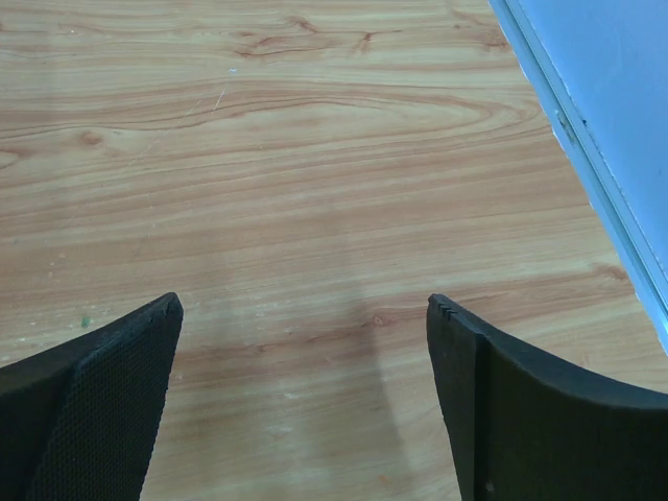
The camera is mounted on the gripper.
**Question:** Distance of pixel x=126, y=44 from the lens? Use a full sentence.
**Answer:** From the look of it, pixel x=126, y=44 is 234 mm from the camera.

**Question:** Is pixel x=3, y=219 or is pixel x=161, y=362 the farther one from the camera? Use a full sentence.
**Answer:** Between pixel x=3, y=219 and pixel x=161, y=362, the object deeper in the scene is pixel x=3, y=219.

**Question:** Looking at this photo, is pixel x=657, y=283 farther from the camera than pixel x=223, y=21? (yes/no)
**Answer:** Yes.

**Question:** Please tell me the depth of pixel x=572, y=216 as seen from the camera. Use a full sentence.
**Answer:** In camera coordinates, pixel x=572, y=216 has a depth of 254 mm.

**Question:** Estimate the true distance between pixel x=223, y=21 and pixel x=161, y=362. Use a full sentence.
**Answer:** A straight line from pixel x=223, y=21 to pixel x=161, y=362 would be 207 mm long.

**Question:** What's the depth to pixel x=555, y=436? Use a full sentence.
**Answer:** Measured from the camera, pixel x=555, y=436 is 69 mm away.

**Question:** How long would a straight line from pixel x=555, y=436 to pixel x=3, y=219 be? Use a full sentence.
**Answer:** The distance from pixel x=555, y=436 to pixel x=3, y=219 is 213 mm.

